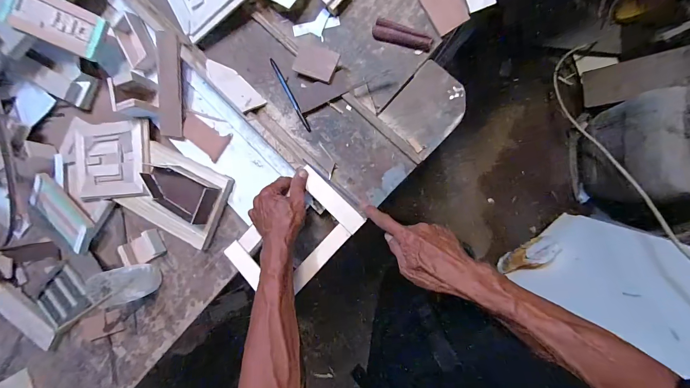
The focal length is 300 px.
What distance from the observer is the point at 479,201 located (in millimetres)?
1173

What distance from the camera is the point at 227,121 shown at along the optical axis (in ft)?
1.824

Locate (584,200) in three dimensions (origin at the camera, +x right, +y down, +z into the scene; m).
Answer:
(0.837, 0.022, 1.037)

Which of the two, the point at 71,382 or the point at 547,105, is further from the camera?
the point at 547,105

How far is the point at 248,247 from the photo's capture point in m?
0.496

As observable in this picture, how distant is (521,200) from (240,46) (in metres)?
1.071

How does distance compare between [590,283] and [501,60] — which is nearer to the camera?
[590,283]

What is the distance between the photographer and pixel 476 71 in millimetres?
1094

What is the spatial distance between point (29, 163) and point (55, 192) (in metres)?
0.079

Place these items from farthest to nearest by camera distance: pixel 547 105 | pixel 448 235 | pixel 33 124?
pixel 547 105 > pixel 33 124 > pixel 448 235

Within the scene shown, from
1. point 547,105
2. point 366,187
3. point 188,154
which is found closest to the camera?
point 366,187

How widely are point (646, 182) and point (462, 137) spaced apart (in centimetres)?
54.5

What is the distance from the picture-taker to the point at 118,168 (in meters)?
0.583

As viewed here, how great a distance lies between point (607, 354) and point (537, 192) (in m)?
0.958

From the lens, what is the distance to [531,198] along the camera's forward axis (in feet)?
3.626

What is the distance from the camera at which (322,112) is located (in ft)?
1.684

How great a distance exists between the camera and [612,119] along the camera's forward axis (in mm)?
845

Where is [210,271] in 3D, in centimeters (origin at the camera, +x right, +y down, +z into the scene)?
(-26.1, 15.1, 57.8)

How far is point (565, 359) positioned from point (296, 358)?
0.921 feet

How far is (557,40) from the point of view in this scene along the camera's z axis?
1044mm

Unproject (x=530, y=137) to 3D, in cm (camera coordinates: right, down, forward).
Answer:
(68.2, -20.7, 109.4)

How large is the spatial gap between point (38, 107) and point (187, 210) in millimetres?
452

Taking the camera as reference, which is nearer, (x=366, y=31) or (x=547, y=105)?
(x=366, y=31)
